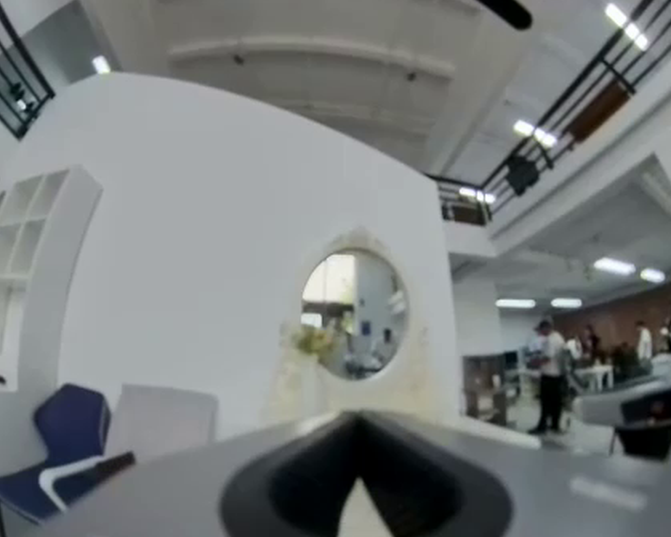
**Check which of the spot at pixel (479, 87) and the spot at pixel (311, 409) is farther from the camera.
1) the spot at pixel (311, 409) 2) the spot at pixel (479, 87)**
2

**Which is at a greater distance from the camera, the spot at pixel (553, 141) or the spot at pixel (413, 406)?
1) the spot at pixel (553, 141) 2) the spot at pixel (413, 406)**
1

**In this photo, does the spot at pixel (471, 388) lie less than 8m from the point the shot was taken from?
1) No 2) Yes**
2

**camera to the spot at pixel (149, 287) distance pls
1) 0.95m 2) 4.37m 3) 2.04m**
1

